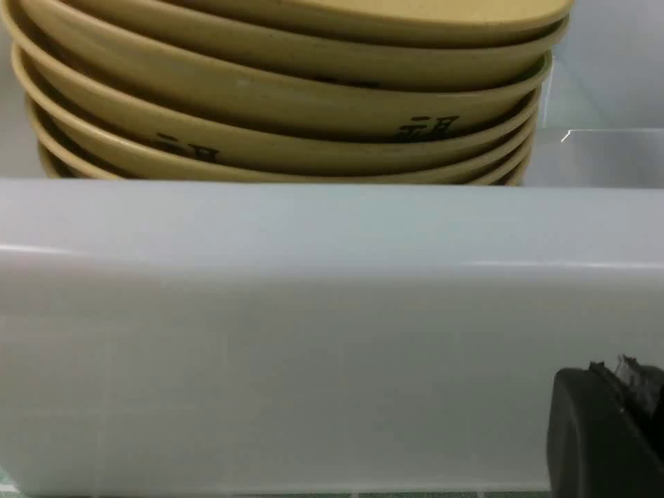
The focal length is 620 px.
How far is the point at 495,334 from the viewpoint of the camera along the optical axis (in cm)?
13.1

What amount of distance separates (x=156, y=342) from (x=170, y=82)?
7.6 cm

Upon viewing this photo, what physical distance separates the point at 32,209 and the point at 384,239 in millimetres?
67

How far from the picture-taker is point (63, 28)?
0.593ft

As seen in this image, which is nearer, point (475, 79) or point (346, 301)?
point (346, 301)

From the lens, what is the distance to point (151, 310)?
0.416ft

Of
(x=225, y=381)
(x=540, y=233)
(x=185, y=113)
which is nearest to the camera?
(x=540, y=233)

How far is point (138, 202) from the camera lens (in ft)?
0.414

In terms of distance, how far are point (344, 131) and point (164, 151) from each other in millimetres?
54

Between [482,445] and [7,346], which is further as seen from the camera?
[482,445]

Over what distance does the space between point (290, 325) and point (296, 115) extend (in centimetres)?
6.9

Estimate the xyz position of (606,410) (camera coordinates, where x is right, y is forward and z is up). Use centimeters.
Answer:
(4.3, 9.6, -2.5)

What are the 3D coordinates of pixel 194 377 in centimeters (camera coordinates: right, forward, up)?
(-3.2, 14.9, -3.0)

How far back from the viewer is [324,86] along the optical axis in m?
0.169

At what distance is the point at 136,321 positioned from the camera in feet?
0.427

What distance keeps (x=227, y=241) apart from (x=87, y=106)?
98mm

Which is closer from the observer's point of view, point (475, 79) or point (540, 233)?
point (540, 233)

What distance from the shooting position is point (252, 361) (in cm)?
14.2

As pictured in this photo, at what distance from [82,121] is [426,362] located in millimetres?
129

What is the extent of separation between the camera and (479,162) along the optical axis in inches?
7.99

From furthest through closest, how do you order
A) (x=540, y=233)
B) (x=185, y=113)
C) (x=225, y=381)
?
(x=185, y=113) → (x=225, y=381) → (x=540, y=233)

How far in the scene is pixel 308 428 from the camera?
0.171 meters

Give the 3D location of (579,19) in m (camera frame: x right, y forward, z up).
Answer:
(0.217, 0.540, 0.201)
